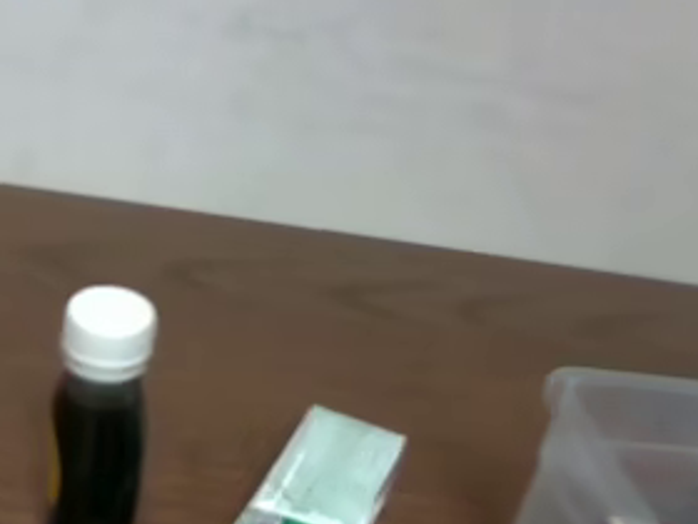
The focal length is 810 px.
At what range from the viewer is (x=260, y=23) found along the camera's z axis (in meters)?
0.562

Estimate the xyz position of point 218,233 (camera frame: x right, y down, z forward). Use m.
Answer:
(-0.097, -0.021, 0.597)

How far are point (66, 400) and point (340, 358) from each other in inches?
9.26

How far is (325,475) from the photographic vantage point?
1.128ft

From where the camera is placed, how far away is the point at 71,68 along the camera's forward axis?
55.3 cm

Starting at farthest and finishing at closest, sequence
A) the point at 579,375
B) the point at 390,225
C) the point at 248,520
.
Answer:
1. the point at 390,225
2. the point at 579,375
3. the point at 248,520

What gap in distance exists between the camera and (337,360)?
1.589 feet

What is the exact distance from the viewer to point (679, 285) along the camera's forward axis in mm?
734

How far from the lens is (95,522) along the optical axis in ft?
0.937

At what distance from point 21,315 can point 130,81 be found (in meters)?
0.199

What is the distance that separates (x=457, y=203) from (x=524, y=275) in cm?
8.1

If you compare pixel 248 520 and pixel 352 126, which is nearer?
pixel 248 520

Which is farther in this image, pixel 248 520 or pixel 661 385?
pixel 661 385

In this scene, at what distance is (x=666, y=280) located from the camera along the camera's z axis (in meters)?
0.734

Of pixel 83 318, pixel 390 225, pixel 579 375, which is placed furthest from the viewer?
pixel 390 225

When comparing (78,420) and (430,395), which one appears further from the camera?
(430,395)

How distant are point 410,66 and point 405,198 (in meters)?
0.105

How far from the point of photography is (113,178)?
0.596m

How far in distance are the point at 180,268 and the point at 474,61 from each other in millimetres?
261

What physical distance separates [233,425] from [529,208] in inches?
14.11

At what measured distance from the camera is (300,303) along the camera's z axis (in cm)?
53.5

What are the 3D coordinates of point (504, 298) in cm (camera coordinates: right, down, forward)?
(11.8, 2.8, 61.8)

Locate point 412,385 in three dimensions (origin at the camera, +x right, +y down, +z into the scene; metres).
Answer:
(0.037, 0.073, 0.480)
